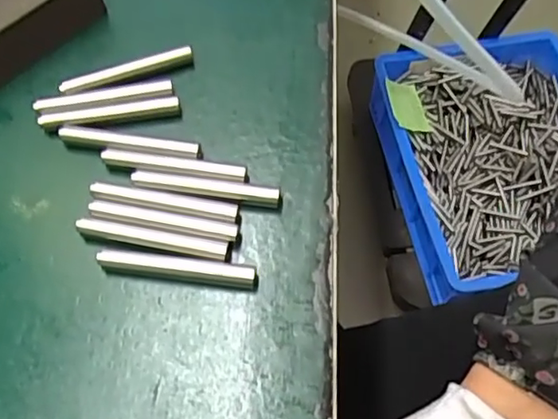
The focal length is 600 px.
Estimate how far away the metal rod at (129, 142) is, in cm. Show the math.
Opposite edges: (57, 133), (201, 153)
Actual size ≈ 5.8 cm
Size in the image = √((201 − 57)² + (153 − 133)²) = 145 px
Depth = focal length × actual size / size in the image = 600 × 5.8 / 145 = 24.0 cm
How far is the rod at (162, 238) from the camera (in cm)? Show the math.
Opposite edges: (75, 227), (228, 254)
Actual size ≈ 5.7 cm
Size in the image = √((228 − 75)² + (254 − 227)²) = 155 px
Depth = focal length × actual size / size in the image = 600 × 5.7 / 155 = 22.1 cm
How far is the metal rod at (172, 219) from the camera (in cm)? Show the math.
Opposite edges: (88, 207), (238, 235)
Actual size ≈ 5.6 cm
Size in the image = √((238 − 88)² + (235 − 207)²) = 153 px
Depth = focal length × actual size / size in the image = 600 × 5.6 / 153 = 22.0 cm
